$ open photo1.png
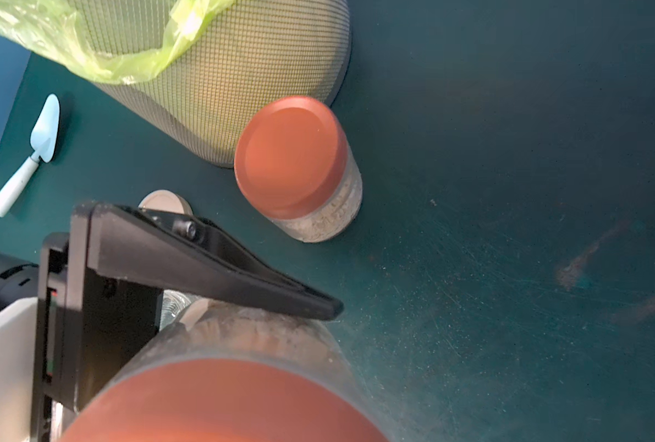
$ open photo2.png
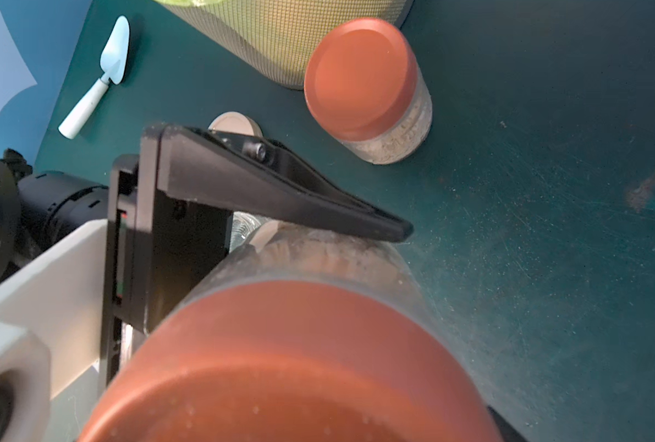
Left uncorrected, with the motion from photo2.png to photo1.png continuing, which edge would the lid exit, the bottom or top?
Bottom.
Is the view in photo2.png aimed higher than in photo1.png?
No.
